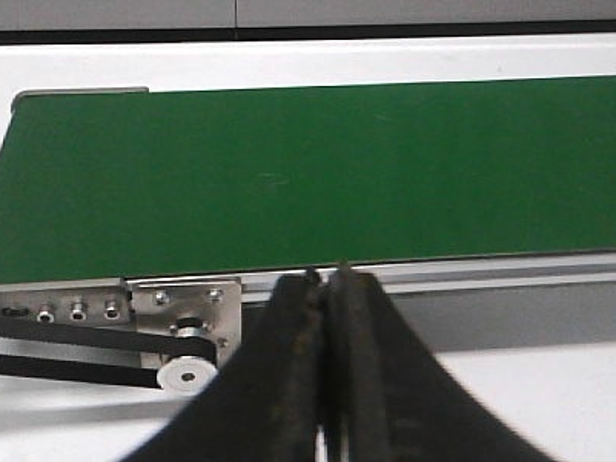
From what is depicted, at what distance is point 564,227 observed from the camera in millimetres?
374

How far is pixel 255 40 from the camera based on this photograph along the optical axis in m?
0.634

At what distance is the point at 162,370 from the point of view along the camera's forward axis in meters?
0.349

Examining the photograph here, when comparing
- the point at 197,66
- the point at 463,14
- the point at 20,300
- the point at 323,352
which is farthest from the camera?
the point at 463,14

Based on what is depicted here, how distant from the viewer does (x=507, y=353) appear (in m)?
0.407

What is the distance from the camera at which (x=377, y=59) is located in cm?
61.2

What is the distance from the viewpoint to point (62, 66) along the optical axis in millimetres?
590

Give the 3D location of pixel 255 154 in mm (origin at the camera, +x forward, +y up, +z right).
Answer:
(411, 42, -29)

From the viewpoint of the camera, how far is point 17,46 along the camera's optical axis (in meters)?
0.611

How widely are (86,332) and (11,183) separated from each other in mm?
102

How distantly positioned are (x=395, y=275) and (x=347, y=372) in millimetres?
266

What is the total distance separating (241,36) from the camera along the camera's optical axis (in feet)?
2.084

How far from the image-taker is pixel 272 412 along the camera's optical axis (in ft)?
0.261

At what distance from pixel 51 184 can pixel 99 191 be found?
2.5 centimetres

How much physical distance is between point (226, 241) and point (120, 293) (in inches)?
2.11

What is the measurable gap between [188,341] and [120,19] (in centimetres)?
35.9

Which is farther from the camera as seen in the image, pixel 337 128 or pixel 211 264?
pixel 337 128

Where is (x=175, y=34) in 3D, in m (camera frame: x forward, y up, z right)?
(0.628, 0.166, -0.112)

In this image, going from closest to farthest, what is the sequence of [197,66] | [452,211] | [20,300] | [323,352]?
1. [323,352]
2. [20,300]
3. [452,211]
4. [197,66]

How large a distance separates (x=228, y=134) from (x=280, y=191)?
0.057 m

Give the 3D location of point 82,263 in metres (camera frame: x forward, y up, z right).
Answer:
(0.351, -0.014, -0.103)

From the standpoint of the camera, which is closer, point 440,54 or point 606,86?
point 606,86

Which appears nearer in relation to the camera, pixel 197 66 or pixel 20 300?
pixel 20 300
